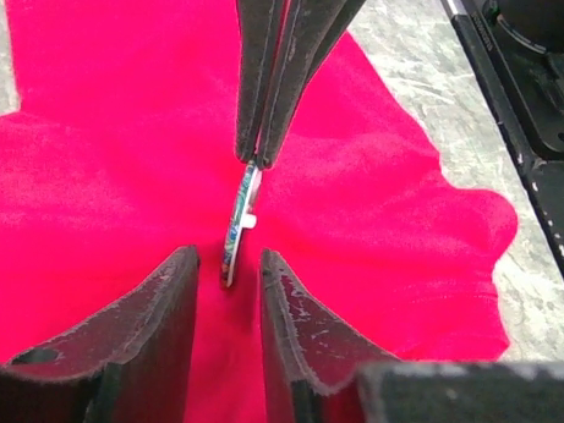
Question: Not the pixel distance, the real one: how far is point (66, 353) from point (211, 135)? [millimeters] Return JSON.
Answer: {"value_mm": 170}

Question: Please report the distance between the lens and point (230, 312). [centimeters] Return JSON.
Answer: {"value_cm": 19.2}

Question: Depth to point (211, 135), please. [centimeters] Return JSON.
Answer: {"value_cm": 23.5}

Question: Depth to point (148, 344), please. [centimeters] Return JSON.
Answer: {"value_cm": 8.0}

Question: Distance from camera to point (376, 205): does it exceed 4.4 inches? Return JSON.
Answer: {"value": true}

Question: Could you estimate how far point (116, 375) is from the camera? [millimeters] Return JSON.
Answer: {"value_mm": 63}

